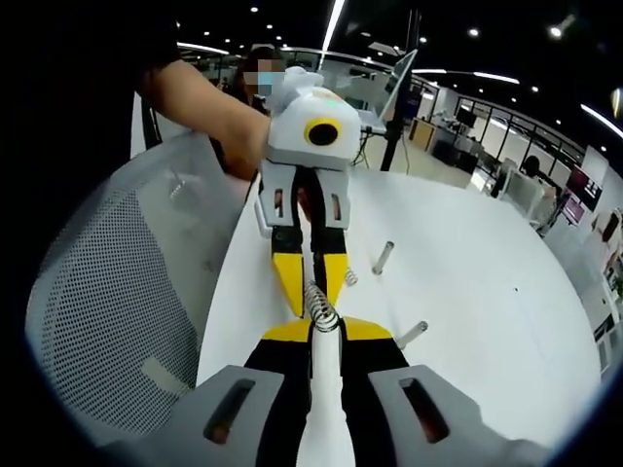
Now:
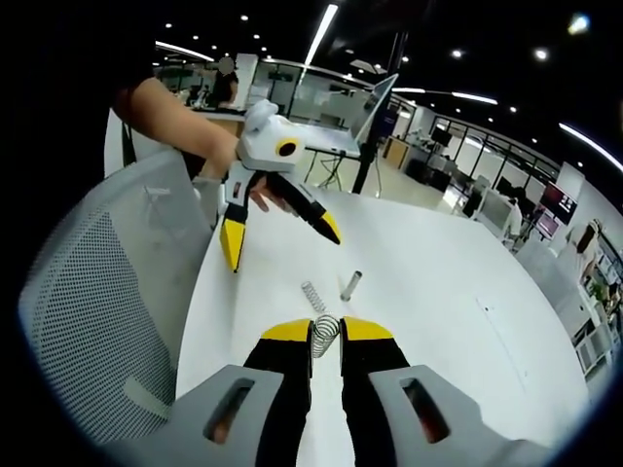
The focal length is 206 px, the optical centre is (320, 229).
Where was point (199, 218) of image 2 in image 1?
[228, 198]
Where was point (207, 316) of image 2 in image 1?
[236, 291]
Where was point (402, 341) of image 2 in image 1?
[433, 317]
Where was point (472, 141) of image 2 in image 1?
[497, 122]
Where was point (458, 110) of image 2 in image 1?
[480, 90]
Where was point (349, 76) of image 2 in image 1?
[369, 59]
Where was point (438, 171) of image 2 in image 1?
[465, 153]
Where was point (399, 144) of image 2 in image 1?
[425, 126]
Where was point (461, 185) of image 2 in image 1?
[489, 167]
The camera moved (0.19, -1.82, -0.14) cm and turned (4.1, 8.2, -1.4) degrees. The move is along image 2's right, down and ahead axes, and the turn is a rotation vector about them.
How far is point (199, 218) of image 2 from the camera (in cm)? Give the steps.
Match in image 1: (228, 198)
Lens distortion: too large to triangulate
Depth ≈ 32.2 cm
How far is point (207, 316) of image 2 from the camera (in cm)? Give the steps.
Match in image 1: (236, 291)
Lens distortion: too large to triangulate
Depth ≈ 21.9 cm
